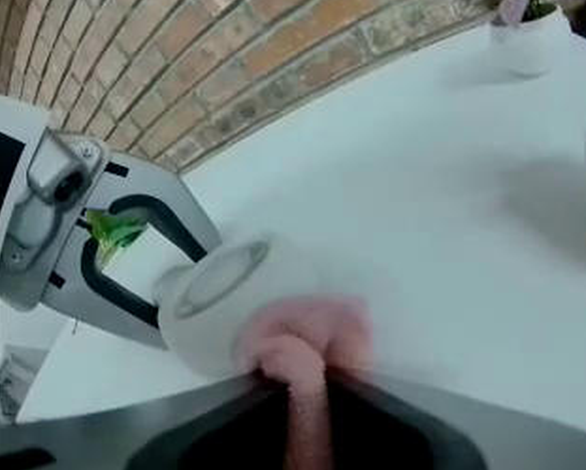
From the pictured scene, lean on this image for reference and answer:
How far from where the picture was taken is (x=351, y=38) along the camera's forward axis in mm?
337

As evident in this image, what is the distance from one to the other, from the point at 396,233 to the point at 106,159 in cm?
16.9

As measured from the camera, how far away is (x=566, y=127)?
110 millimetres

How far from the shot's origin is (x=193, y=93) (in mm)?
472

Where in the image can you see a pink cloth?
[298, 393]

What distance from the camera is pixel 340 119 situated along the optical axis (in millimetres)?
302

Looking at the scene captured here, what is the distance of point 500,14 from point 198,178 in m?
0.501

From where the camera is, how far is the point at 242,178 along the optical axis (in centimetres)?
36.0

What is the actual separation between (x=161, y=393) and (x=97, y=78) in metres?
0.630

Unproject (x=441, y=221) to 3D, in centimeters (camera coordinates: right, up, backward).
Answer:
(7.4, 0.6, -13.0)

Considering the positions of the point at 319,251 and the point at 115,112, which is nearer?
the point at 319,251

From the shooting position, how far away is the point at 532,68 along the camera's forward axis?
145 millimetres

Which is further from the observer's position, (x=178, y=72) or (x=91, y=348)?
(x=178, y=72)

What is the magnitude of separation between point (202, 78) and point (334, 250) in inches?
17.05

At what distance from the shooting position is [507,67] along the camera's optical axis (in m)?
0.164

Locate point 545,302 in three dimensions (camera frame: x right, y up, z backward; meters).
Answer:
(0.088, -0.025, -0.077)

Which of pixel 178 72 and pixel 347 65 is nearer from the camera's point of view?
pixel 347 65

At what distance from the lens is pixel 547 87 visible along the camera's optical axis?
5.37 inches
